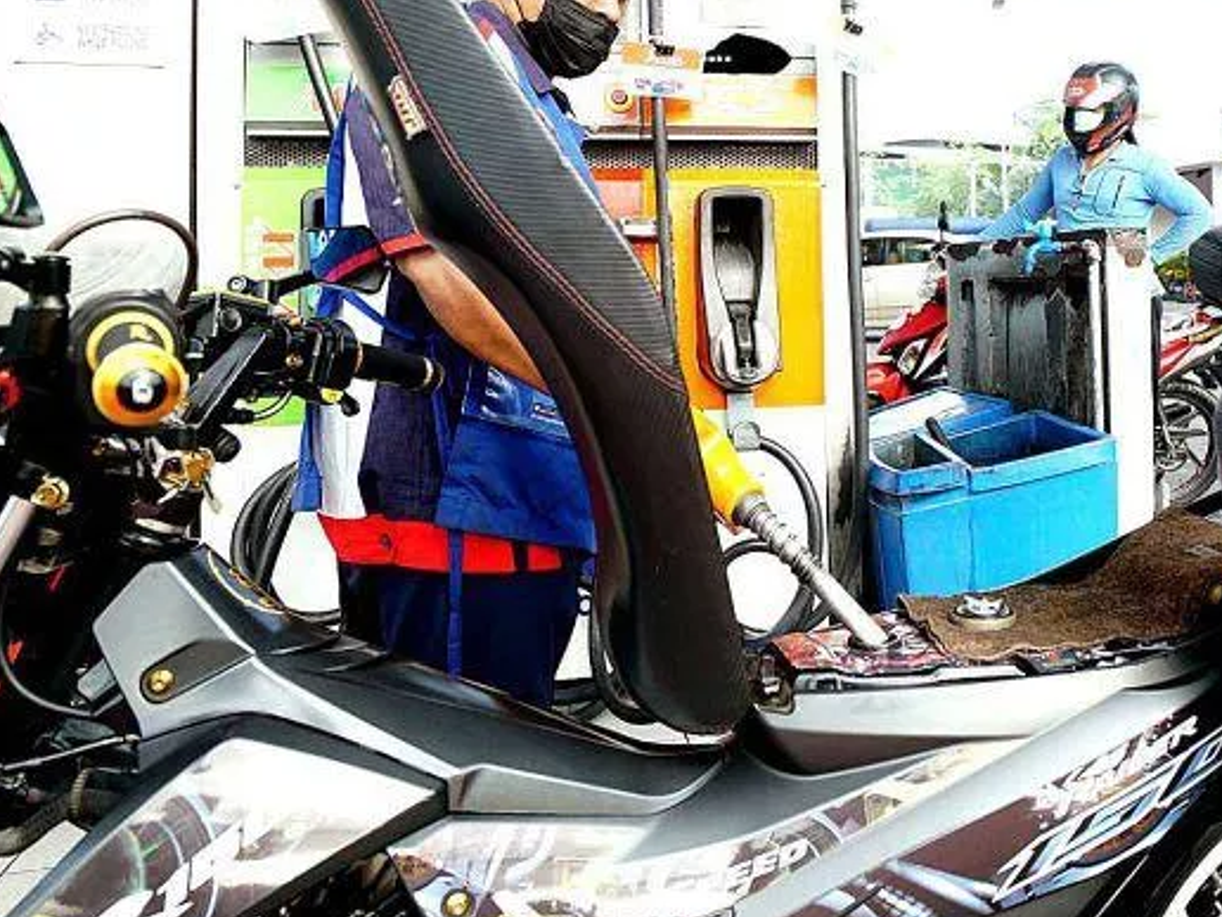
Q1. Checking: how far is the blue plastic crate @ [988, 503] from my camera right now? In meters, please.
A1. 2.338 m

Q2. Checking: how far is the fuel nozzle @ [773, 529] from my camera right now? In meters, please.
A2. 1.042 m

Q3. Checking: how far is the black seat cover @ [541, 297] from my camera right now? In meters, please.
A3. 0.886 m

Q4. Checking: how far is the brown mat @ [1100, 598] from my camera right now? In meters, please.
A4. 1.174 m

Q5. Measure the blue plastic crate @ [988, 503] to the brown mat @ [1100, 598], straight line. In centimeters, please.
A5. 117.6 cm

